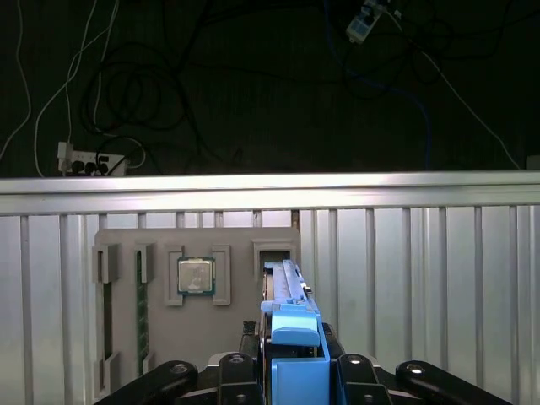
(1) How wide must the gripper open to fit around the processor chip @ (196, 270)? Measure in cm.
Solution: 3.5 cm.
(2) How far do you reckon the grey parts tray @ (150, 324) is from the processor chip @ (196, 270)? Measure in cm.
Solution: 7.5 cm.
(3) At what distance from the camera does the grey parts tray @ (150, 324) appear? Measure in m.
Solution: 0.334 m.
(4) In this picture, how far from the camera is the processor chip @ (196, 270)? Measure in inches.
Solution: 12.8 in.
